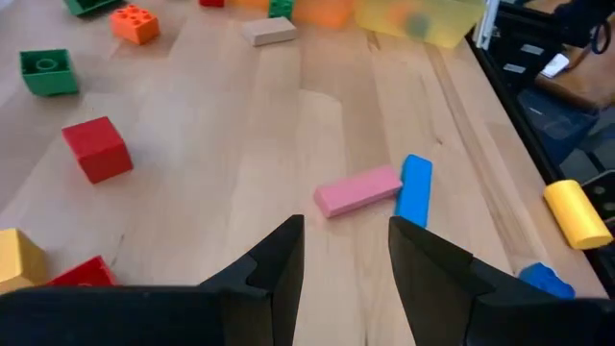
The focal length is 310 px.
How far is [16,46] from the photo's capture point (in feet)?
0.926

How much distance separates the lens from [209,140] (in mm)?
269

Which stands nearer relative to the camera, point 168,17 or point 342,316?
point 342,316

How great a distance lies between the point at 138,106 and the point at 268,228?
0.162 metres

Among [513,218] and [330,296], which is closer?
[330,296]

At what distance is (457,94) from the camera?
406mm

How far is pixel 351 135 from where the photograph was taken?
0.312m

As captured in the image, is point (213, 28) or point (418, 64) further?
point (418, 64)

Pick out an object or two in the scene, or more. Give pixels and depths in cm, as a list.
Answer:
- red cube (96, 149): 20.5 cm
- pink block (357, 188): 25.6 cm
- blue block (413, 190): 26.7 cm

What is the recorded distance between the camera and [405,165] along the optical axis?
0.288 metres

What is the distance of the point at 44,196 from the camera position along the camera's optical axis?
209 mm

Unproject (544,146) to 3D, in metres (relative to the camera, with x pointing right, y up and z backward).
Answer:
(0.284, 0.036, -0.374)

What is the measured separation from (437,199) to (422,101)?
14.6 centimetres

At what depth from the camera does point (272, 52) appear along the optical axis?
0.368m

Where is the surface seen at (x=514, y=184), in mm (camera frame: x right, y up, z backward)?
(216, -9, -326)

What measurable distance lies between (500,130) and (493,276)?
0.380 metres

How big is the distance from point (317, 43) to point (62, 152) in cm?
30.0

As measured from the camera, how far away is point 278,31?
14.65 inches
